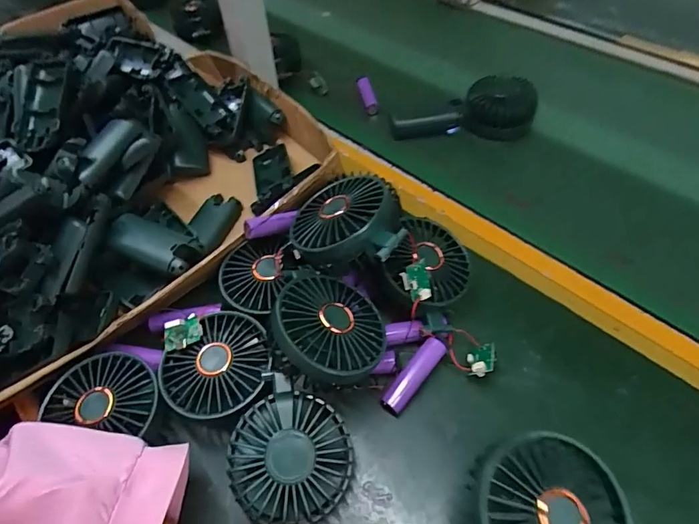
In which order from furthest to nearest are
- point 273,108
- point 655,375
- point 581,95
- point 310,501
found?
point 581,95 → point 273,108 → point 655,375 → point 310,501

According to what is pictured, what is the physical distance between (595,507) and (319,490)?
16.4 centimetres

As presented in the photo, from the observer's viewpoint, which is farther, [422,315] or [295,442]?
[422,315]

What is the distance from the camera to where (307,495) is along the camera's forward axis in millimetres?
286

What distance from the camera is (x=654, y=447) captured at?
319mm

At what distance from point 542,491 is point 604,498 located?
3.8 centimetres

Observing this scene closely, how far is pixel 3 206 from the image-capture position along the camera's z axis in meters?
0.367

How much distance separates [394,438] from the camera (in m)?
0.337

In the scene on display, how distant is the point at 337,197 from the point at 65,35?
0.512 metres

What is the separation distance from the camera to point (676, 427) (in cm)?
32.7

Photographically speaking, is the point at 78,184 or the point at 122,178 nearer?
the point at 78,184

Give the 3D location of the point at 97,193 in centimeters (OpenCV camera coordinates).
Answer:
(-23.0, -6.3, 39.6)

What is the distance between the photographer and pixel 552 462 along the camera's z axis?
0.806 feet

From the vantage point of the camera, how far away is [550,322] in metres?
0.390

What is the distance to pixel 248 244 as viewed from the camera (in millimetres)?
399

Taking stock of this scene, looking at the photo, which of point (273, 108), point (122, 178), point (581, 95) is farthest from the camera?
point (581, 95)

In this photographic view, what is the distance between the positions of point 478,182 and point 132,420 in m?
0.471

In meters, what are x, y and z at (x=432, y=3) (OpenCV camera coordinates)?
(0.160, -0.500, 0.839)

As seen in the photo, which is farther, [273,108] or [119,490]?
[273,108]

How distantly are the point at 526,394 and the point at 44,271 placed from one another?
0.405 metres

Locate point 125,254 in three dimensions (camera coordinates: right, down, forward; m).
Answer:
(-0.203, -0.007, 0.393)

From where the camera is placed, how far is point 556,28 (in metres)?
0.727

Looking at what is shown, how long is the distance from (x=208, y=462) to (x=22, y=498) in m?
0.131
